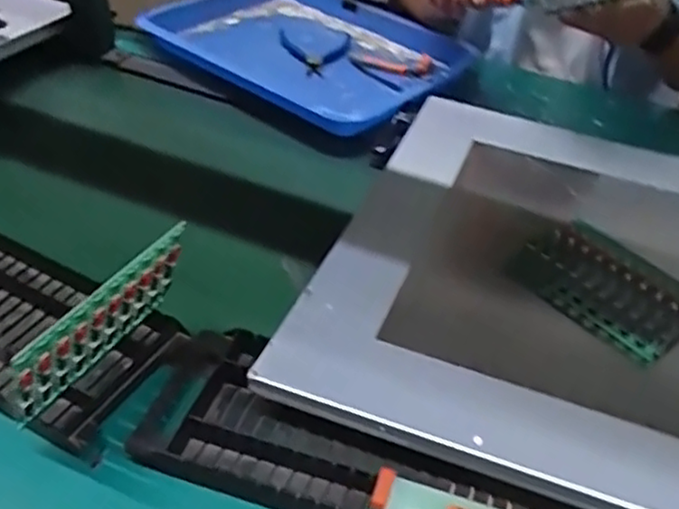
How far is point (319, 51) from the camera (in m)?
1.040
